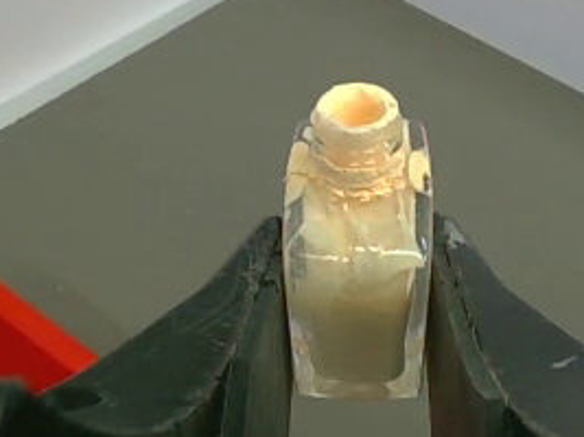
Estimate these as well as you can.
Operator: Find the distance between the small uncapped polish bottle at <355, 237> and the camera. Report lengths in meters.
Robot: 0.113 m
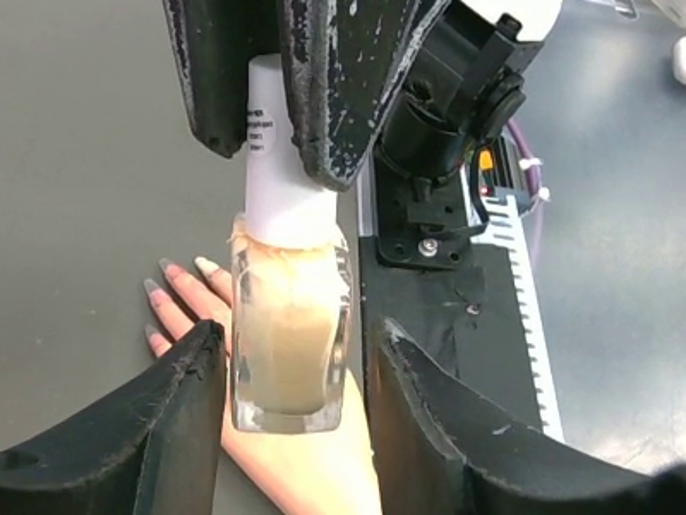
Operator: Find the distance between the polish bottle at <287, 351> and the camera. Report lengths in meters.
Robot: 0.111 m
